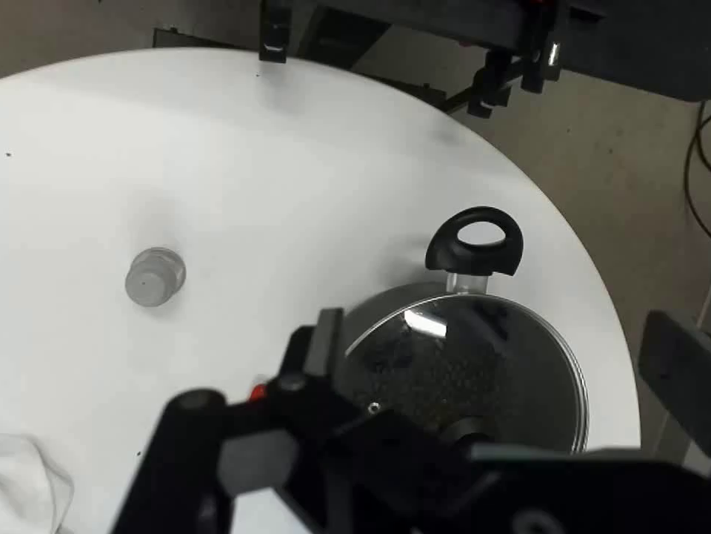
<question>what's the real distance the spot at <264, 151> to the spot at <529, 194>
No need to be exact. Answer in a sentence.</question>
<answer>The distance separating the spot at <264, 151> and the spot at <529, 194> is roughly 25 cm.</answer>
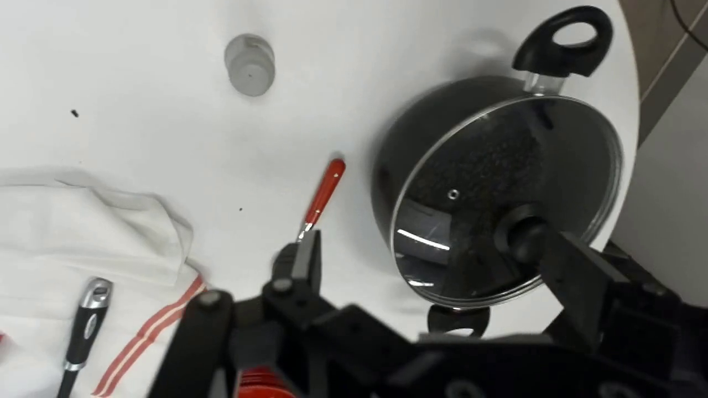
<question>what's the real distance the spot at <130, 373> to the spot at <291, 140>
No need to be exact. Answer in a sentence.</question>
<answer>The distance separating the spot at <130, 373> and the spot at <291, 140> is roughly 39 cm.</answer>
